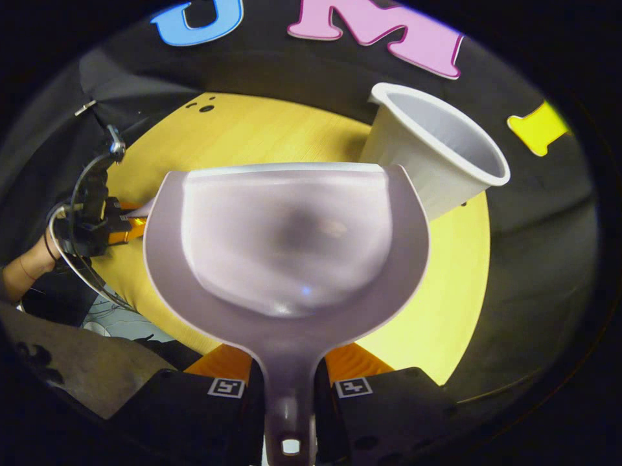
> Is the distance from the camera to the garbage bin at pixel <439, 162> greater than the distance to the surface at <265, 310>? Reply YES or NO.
YES.
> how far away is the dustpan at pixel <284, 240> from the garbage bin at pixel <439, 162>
Close to 0.212 m.
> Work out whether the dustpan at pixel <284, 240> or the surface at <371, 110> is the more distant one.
The surface at <371, 110>, it's more distant.
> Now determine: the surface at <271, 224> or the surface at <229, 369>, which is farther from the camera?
Looks like the surface at <271, 224>.
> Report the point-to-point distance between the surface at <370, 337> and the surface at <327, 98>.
I get 0.695 m.
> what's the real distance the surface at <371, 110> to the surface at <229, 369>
0.671 m or so.
